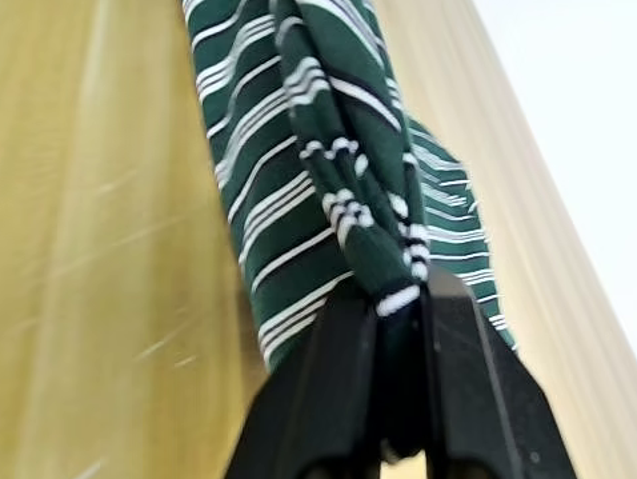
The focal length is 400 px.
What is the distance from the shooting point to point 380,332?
70 mm

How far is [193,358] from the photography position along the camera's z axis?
5.90 inches

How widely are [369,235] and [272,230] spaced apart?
0.057 m

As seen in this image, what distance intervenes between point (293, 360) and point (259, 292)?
64mm

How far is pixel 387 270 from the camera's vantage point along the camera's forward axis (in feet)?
0.243

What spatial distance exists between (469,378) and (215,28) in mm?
190

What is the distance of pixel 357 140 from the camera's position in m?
0.092

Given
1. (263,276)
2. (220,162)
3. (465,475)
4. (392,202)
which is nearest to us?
(465,475)

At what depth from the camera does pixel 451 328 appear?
0.063 meters

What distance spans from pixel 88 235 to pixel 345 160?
0.360 ft

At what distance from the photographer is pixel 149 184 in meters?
0.174

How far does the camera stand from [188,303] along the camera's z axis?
0.157 metres

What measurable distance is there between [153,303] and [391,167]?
106mm

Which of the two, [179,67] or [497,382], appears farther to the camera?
[179,67]

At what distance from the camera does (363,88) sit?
9.6 centimetres

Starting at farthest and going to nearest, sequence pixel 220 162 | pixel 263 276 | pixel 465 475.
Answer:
pixel 220 162
pixel 263 276
pixel 465 475

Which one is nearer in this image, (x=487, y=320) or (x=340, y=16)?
(x=487, y=320)

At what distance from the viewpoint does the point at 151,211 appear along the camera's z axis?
168 millimetres

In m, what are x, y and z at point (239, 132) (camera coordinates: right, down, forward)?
(-0.029, -0.040, 0.157)

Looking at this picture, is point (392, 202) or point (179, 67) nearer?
point (392, 202)

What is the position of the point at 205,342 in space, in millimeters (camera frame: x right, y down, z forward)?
(-41, 38, 154)

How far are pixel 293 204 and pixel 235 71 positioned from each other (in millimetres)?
79

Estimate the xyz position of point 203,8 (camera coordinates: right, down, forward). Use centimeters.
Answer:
(-5.3, -10.7, 19.7)
